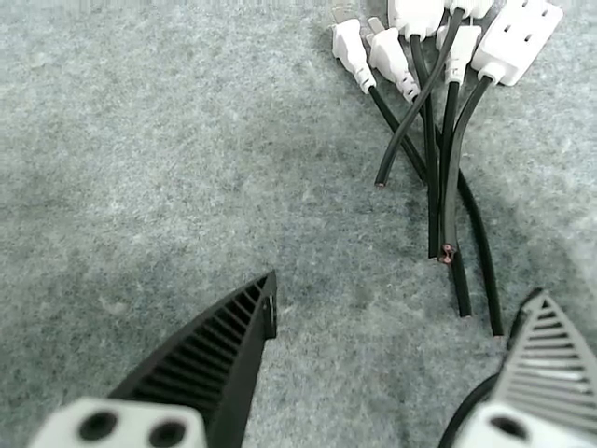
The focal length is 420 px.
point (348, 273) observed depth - 19.2 cm
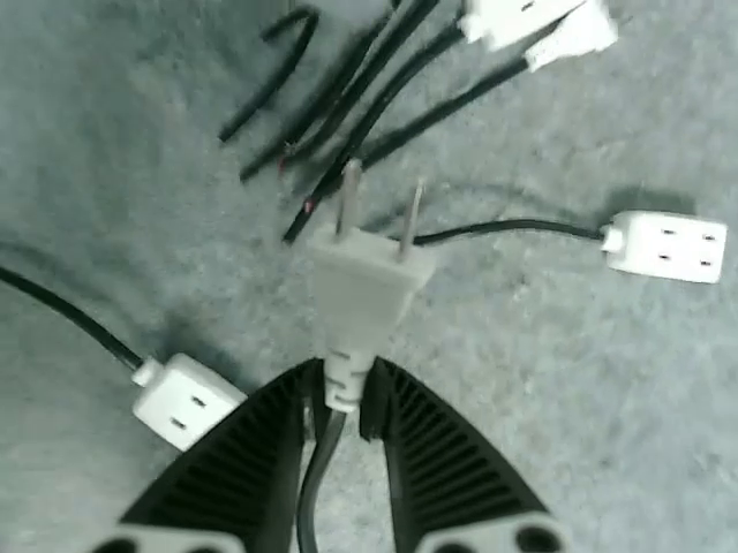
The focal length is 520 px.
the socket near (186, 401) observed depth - 21.0 cm
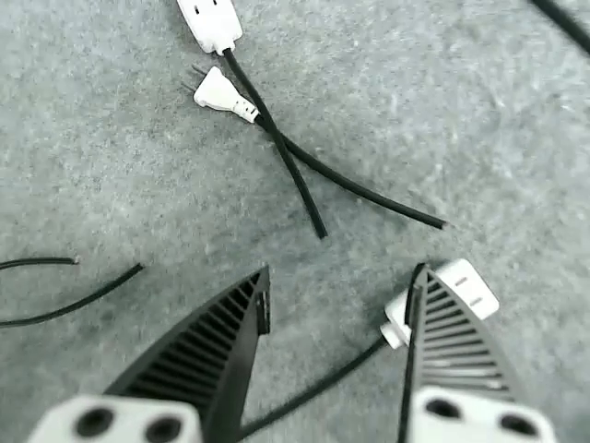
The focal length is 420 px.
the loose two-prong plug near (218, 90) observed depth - 24.9 cm
